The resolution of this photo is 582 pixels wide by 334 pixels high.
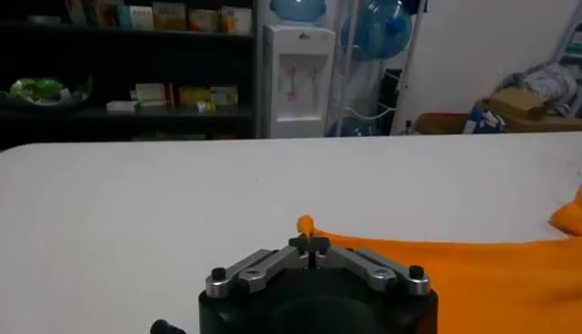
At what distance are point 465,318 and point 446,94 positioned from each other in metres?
2.16

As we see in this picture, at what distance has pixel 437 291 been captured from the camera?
246mm

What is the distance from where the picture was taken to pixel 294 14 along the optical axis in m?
1.36

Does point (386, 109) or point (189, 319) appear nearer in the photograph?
point (189, 319)

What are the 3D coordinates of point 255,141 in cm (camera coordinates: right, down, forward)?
(-6.0, -4.6, 47.8)

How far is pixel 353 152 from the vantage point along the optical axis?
18.24 inches

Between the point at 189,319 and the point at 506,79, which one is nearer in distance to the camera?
the point at 189,319

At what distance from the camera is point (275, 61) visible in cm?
135.2

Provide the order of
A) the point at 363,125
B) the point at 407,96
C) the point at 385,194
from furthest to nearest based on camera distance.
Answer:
the point at 407,96, the point at 363,125, the point at 385,194

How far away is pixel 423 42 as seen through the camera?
185.1 centimetres

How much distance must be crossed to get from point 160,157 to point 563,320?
0.46 m

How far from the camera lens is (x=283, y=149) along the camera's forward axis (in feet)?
1.51

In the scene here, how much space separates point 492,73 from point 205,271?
2.44 m

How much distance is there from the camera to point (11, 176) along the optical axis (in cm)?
35.2

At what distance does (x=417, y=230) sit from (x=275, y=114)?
125.1 cm

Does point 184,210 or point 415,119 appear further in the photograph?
point 415,119

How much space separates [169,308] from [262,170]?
0.21 meters

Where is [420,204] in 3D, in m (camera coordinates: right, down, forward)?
(0.151, 0.042, 0.355)

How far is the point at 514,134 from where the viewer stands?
0.58 m

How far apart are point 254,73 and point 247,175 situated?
1243 mm

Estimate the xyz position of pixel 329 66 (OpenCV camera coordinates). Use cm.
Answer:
(17.3, -49.6, 143.7)

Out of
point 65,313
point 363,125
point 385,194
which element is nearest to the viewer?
point 65,313

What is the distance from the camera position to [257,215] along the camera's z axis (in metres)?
0.32
